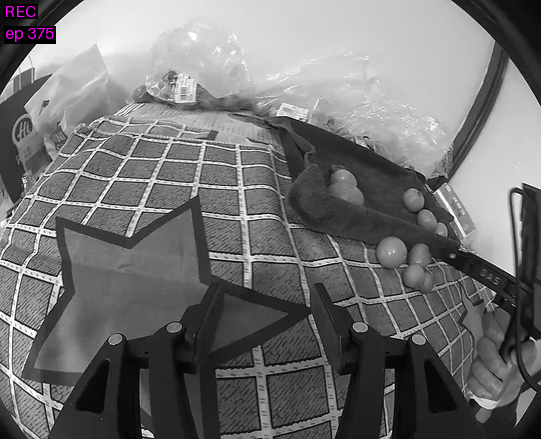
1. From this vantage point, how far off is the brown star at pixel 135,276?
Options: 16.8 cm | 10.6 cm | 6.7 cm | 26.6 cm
10.6 cm
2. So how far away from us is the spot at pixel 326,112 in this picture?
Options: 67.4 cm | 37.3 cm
37.3 cm
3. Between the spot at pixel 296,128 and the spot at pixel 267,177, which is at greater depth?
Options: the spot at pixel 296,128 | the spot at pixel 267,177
the spot at pixel 296,128
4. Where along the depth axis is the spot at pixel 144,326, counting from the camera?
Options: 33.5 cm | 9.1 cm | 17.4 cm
9.1 cm
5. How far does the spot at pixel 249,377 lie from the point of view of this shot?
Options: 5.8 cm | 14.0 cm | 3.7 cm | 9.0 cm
9.0 cm
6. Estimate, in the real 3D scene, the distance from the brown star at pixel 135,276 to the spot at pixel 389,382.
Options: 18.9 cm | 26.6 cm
18.9 cm
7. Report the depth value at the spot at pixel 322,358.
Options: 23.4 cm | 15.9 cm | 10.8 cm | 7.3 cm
10.8 cm
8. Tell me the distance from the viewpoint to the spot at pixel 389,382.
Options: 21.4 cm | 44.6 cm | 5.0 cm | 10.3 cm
10.3 cm
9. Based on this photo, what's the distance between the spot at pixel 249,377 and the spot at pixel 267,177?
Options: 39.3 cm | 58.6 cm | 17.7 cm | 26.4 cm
17.7 cm
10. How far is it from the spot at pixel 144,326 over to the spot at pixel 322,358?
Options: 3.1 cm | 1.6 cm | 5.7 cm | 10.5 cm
10.5 cm
